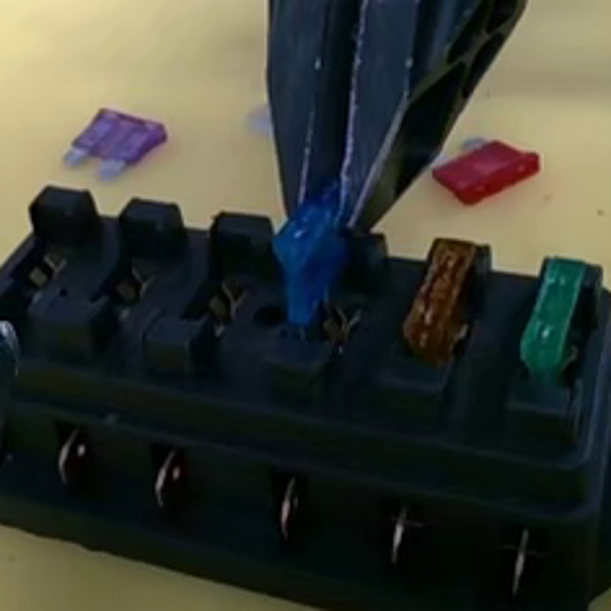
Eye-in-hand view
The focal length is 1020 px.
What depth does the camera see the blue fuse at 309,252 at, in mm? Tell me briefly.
The distance from the camera to the blue fuse at 309,252 is 134 mm.
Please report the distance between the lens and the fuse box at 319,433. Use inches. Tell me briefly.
The camera is separated from the fuse box at 319,433 by 5.1 in.
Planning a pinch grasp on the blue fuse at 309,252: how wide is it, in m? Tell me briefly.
The blue fuse at 309,252 measures 0.010 m across.
